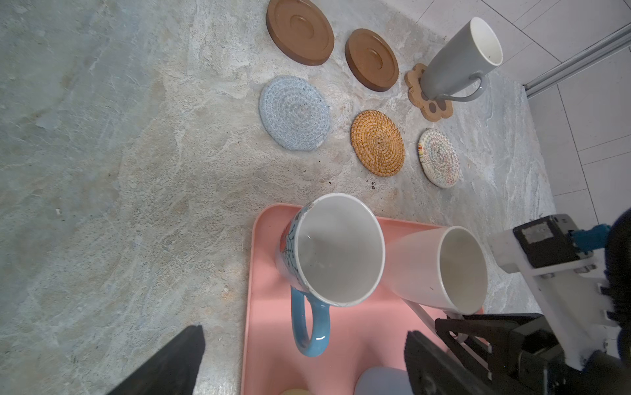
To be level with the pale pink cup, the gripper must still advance 10.0 centimetres.
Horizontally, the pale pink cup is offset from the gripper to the right.
